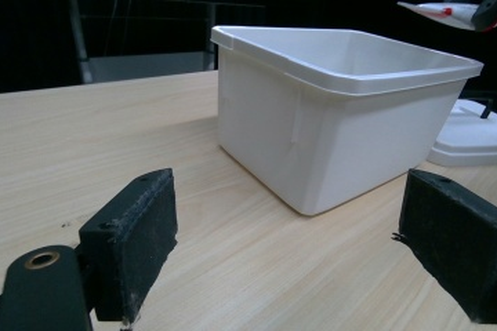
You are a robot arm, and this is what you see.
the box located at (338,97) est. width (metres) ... 0.248
